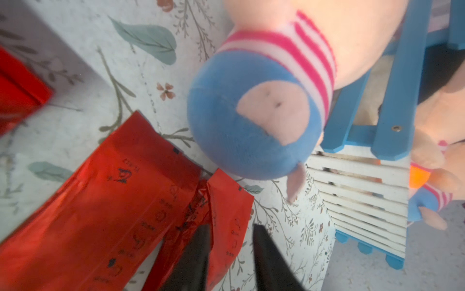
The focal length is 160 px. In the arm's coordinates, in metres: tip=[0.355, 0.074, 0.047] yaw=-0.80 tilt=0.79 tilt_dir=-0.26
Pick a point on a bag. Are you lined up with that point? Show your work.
Bag: pixel (83, 244)
Where the gripper would land, going straight down: (210, 218)
Offset right in the picture ≈ -0.065 m
Offset up in the picture ≈ 0.011 m (as if seen from straight overhead; perspective puts the point's pixel below the landing spot)
Picture right, in the arm's axes = (cos(yaw), sin(yaw)) = (cos(-0.80), sin(-0.80)) = (0.697, -0.717)
Picture up, in the arm's axes = (-sin(yaw), cos(yaw)) = (0.717, 0.697)
Move = offset right × picture right + offset up × picture up = -0.065 × (0.697, -0.717) + 0.011 × (0.717, 0.697) = (-0.037, 0.054) m
New position = tip + move = (0.355, 0.074) + (-0.037, 0.054) = (0.318, 0.128) m
Distance to move = √((-0.037)² + 0.054²) = 0.065 m
Lined up (within 0.02 m)? 0.065 ≥ 0.02, so no
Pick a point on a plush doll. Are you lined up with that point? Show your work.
Plush doll: pixel (298, 49)
Where the gripper would land, going straight down: (210, 218)
Offset right in the picture ≈ 0.013 m
Offset up in the picture ≈ 0.092 m
Picture right, in the arm's axes = (cos(yaw), sin(yaw)) = (cos(-0.80), sin(-0.80)) = (0.697, -0.717)
Picture up, in the arm's axes = (-sin(yaw), cos(yaw)) = (0.717, 0.697)
Move = offset right × picture right + offset up × picture up = 0.013 × (0.697, -0.717) + 0.092 × (0.717, 0.697) = (0.075, 0.055) m
New position = tip + move = (0.355, 0.074) + (0.075, 0.055) = (0.430, 0.129) m
Distance to move = √(0.075² + 0.055²) = 0.093 m
Lined up (within 0.02 m)? 0.093 ≥ 0.02, so no
